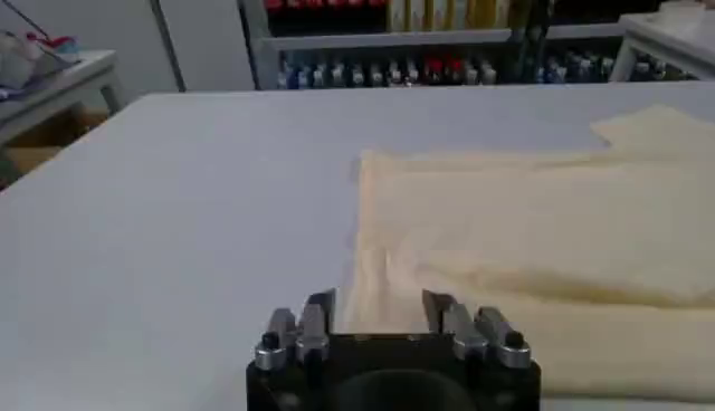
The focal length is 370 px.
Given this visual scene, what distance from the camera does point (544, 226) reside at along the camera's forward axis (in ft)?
1.186

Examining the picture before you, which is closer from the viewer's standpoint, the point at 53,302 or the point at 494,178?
the point at 53,302

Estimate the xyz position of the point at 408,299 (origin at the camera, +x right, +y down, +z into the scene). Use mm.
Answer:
(39, 70, 288)

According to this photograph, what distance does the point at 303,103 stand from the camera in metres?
0.645

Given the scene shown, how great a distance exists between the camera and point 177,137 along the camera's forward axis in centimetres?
55.3

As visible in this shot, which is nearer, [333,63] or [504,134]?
[504,134]

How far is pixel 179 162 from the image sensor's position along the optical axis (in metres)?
0.494

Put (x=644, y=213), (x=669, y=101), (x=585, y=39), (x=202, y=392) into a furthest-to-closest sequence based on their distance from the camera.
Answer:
(x=585, y=39)
(x=669, y=101)
(x=644, y=213)
(x=202, y=392)

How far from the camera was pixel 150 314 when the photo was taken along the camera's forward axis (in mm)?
295

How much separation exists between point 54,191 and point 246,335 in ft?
1.158

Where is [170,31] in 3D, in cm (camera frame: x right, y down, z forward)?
(-97.1, -92.1, 188.7)

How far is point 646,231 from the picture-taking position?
0.350 meters

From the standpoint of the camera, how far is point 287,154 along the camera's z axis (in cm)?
50.0

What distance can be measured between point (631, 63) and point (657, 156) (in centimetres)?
93.3

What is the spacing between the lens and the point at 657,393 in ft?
0.743

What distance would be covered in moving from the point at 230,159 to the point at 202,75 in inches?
71.00

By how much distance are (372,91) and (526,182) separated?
1.163 ft

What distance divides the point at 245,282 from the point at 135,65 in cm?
218.9

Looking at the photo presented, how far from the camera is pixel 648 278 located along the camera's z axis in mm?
304

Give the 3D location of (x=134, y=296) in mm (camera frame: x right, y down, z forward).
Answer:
(-190, 73, 310)

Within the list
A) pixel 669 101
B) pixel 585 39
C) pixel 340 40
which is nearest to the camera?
pixel 669 101

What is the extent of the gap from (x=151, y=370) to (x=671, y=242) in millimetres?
448

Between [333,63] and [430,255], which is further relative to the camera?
[333,63]
